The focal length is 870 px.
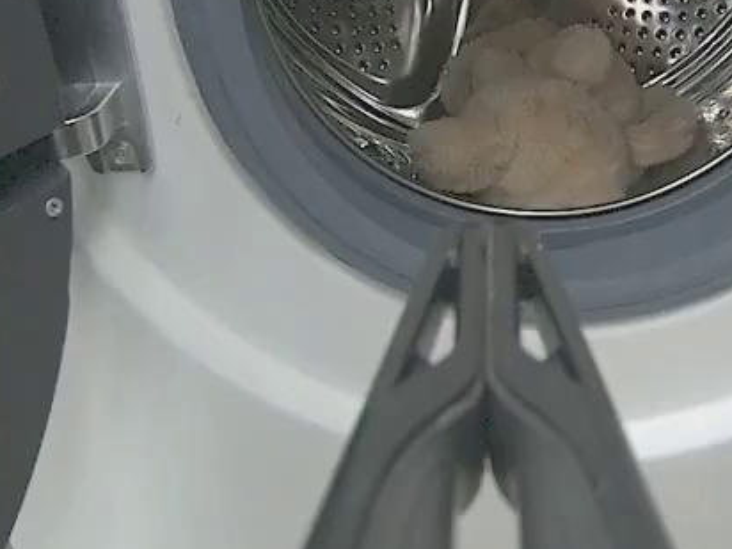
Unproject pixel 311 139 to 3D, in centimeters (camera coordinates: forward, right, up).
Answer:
(42.1, -2.6, 6.5)

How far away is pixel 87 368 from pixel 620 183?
1.210 feet

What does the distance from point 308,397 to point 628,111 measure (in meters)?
0.374

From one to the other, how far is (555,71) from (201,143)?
346 millimetres

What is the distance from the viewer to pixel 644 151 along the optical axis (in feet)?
2.159

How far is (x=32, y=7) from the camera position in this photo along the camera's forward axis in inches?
12.58

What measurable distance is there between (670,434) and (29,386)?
1.002 feet

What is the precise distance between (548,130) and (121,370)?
33.0cm

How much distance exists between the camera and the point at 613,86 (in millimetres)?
670

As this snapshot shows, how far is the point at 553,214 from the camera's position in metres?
0.492

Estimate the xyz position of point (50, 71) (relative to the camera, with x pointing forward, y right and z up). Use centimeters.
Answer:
(33.3, -11.4, 7.5)

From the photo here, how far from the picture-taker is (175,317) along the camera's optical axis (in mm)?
436

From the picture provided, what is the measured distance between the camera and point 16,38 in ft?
1.043

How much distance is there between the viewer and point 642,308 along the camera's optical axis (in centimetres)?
42.6

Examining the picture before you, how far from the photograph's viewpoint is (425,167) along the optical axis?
1.938 ft

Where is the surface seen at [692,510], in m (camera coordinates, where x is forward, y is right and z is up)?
(0.475, 0.179, -0.132)

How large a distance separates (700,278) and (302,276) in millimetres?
195

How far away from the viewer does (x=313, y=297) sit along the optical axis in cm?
44.0
